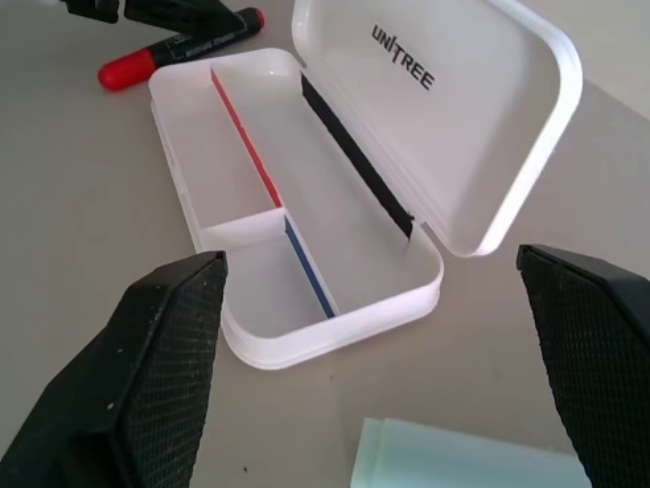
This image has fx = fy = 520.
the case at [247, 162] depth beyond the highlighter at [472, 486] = 4 inches
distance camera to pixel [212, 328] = 4 inches
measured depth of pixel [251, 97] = 12 inches
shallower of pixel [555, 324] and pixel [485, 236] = pixel [555, 324]
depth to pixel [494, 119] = 6 inches
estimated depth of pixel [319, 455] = 6 inches
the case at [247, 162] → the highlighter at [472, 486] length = 7 inches
